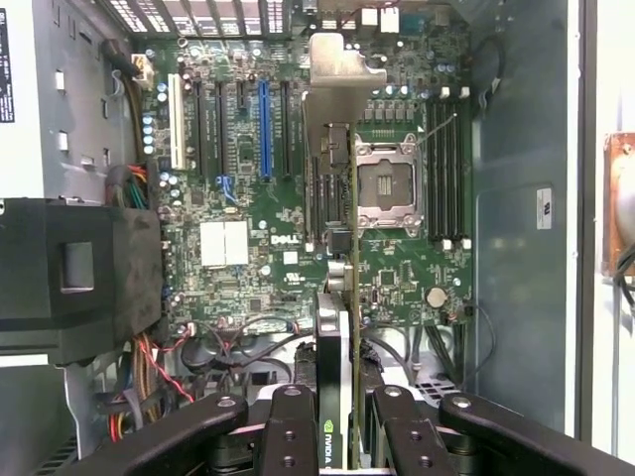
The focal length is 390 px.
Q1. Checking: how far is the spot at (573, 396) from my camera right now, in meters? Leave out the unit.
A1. 0.256

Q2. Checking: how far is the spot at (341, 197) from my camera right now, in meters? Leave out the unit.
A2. 0.383

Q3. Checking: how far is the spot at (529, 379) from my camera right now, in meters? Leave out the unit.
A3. 0.304

